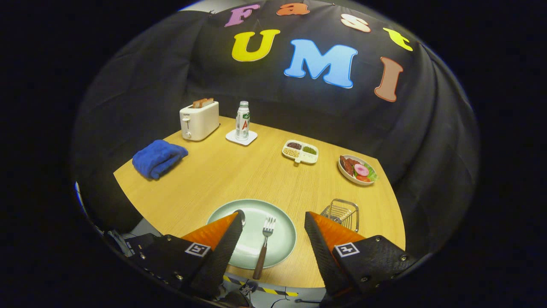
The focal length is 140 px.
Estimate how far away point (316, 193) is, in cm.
42.2
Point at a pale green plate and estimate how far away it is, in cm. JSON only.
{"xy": [282, 240], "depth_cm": 27.3}
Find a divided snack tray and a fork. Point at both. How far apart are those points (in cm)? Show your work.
Divided snack tray: at (301, 152), depth ≈ 60.4 cm
Fork: at (263, 246), depth ≈ 25.4 cm
Difference across the image ≈ 28.9 cm
Depth difference = 60.4 − 25.4 = 35.0 cm
Distance = √(difference across the image² + depth difference²) = √(28.9² + 35.0²) = 45.4 cm
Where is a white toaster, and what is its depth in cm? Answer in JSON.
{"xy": [199, 121], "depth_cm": 53.5}
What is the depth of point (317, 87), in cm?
56.8
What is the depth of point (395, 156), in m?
0.606
